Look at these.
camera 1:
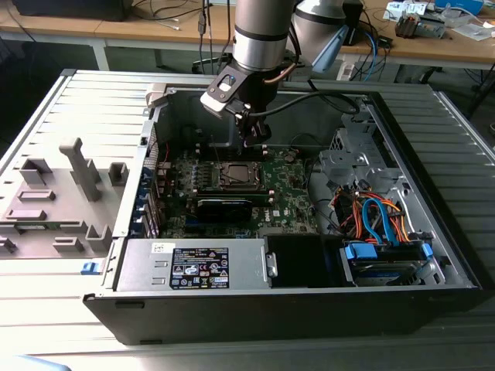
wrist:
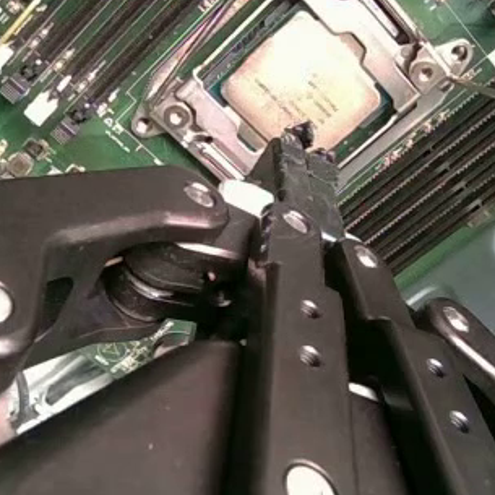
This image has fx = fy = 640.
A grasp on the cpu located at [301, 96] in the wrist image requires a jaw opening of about 4 cm.
